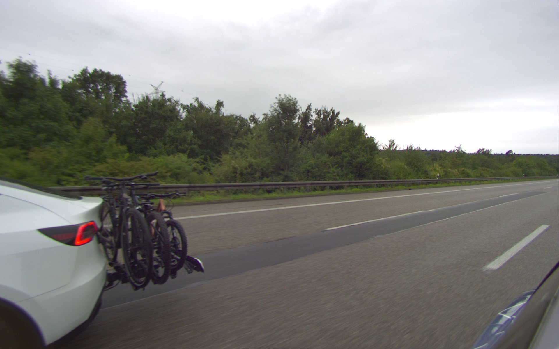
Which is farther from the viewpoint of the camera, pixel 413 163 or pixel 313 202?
pixel 413 163

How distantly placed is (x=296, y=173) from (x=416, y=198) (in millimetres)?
9442

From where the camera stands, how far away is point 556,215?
33.1 ft

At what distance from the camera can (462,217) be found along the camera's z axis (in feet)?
31.8

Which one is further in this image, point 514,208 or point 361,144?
point 361,144

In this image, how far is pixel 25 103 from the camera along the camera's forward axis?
15668mm

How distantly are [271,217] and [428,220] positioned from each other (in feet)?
15.9

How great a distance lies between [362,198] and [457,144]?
50521 mm

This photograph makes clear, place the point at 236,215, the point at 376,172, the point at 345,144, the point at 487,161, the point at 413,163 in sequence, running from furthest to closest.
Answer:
the point at 487,161, the point at 413,163, the point at 376,172, the point at 345,144, the point at 236,215

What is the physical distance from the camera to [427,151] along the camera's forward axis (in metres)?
36.7

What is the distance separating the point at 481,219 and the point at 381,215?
9.77 feet

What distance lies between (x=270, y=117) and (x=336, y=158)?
8505 mm

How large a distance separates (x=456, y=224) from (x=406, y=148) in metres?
32.7

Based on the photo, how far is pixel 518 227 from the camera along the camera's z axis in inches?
313

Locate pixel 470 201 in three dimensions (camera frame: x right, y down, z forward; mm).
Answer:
(9905, 1493, 14709)

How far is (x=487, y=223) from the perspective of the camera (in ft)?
28.1

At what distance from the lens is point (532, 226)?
8135mm

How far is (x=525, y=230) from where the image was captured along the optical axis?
7.54 metres

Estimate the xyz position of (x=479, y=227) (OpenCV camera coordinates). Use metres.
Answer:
(5.48, 1.47, 7.76)

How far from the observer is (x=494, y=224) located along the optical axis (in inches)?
329

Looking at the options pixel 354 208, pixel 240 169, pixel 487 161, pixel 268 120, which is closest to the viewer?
pixel 354 208

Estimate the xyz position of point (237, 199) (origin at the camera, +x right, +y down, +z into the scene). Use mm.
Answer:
(-1849, 1304, 13972)

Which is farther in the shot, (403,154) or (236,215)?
(403,154)
